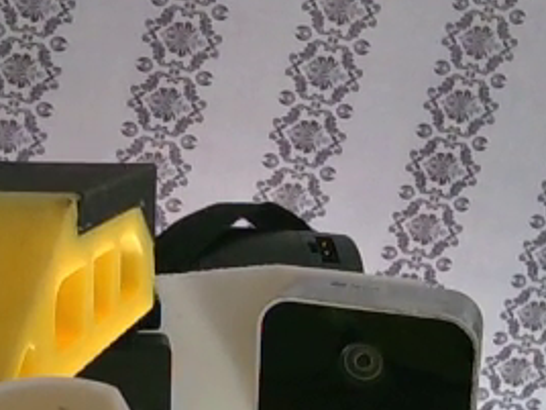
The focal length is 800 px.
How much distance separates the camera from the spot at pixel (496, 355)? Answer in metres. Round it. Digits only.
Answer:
0.85
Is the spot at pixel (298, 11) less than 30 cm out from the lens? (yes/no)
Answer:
no
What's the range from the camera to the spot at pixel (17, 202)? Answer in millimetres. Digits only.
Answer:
104
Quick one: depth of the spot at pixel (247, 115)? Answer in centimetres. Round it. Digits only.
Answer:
75
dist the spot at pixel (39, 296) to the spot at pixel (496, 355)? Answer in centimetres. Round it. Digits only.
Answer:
80
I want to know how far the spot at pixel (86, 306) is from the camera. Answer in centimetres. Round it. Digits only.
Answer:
12
